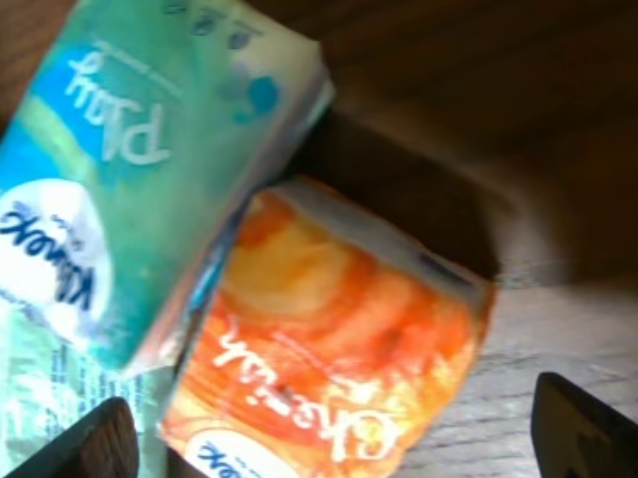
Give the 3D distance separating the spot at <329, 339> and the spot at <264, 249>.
0.021 m.

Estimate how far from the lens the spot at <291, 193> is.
0.114 m.

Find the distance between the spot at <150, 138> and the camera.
0.101 m.

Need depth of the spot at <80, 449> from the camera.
0.076 m.

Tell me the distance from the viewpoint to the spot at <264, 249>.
0.108 m.

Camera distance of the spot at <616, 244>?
0.109 m.

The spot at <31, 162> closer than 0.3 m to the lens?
Yes.

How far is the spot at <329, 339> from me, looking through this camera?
0.106 m.

